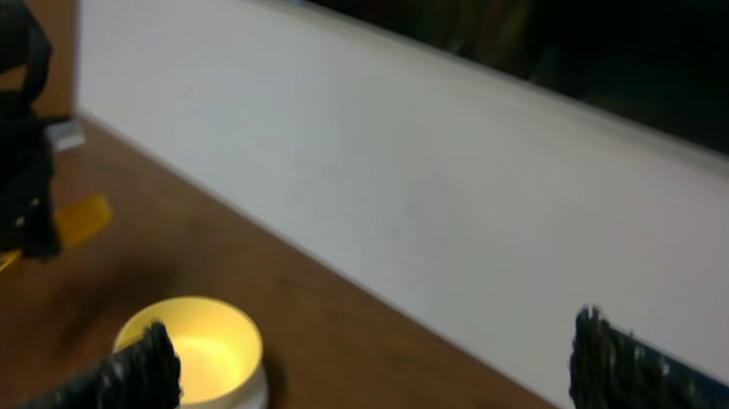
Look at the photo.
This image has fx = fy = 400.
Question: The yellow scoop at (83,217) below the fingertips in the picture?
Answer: No.

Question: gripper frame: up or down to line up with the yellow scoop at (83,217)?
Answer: In the end effector's frame, pointing straight at the yellow scoop at (83,217) requires the gripper to move down.

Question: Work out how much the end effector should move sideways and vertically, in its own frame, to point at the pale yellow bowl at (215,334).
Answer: Move the gripper 149 millimeters left and 195 millimeters down.

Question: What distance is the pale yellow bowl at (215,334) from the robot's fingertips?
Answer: The gap is 338 millimeters.

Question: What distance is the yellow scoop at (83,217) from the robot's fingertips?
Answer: The gap is 391 millimeters.

